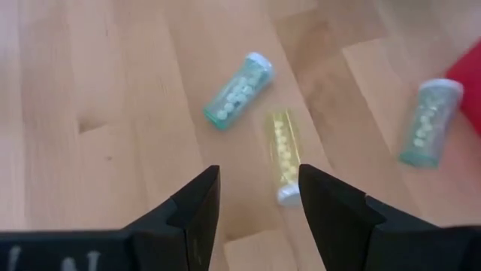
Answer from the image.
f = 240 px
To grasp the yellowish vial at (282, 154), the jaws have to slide right.
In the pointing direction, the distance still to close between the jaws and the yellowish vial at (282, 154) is 3.0 inches.
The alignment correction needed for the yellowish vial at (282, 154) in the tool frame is 0.9 inches to the right and 1.0 inches down.
